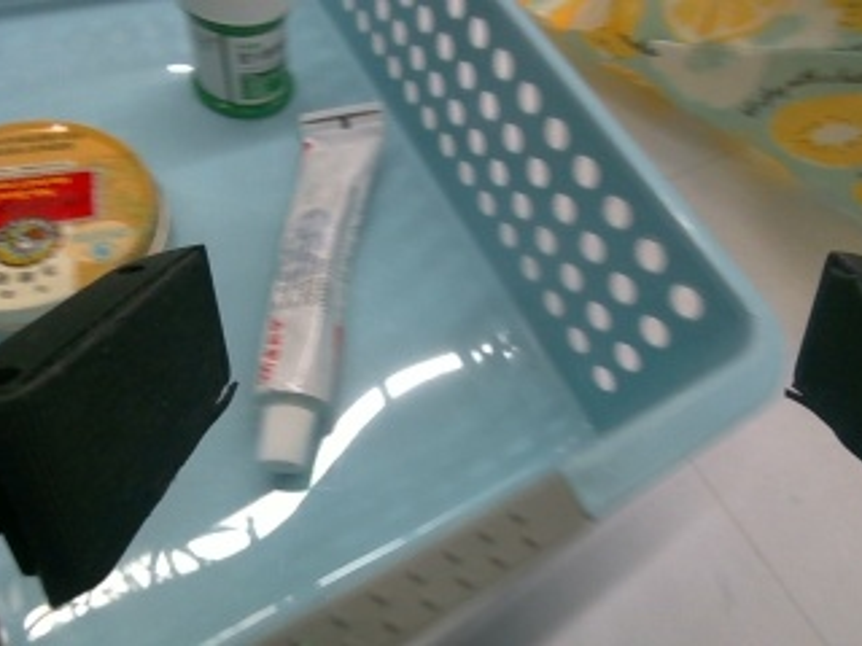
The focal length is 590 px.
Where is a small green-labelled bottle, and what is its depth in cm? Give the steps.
Position in the image: (235, 60)
Opposite edges: (195, 59), (286, 59)
Size in the image = 286 − 195 = 91 px
Actual size ≈ 3.2 cm
Depth = focal length × actual size / size in the image = 590 × 3.2 / 91 = 20.7 cm
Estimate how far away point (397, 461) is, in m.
0.180
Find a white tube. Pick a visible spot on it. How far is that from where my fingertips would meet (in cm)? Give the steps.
Where the fingertips would meet: at (497, 297), depth ≈ 10.8 cm
White tube: at (311, 283), depth ≈ 18.1 cm
Ahead = object depth − fingertip depth = 18.1 − 10.8 = 7.3 cm
Right of the fingertips ≈ -5.4 cm
Down from the fingertips ≈ -0.7 cm
Distance = √(ahead² + right² + down²) = √(7.3² + (-5.4)² + (-0.7)²) = 9.1 cm
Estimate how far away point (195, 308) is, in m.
0.076
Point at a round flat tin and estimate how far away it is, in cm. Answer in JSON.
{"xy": [20, 219], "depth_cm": 16.9}
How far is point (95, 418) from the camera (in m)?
0.061
